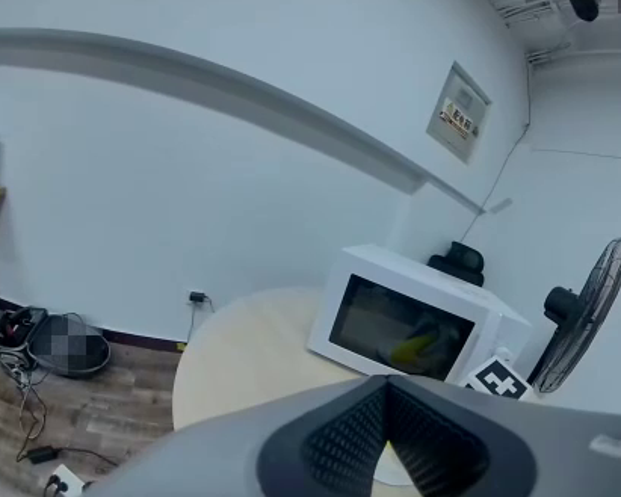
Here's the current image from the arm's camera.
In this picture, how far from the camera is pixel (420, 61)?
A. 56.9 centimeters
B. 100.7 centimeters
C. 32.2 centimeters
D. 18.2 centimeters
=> B.
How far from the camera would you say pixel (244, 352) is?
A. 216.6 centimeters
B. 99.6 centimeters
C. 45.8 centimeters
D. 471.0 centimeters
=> C.
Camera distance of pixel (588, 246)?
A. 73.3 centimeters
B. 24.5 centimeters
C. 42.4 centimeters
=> A.
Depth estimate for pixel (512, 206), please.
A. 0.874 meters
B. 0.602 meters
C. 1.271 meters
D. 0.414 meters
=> C.
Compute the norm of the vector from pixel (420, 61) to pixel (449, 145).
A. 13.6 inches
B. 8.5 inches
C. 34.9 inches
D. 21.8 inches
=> D.
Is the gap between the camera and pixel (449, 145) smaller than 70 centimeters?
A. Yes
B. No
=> B.
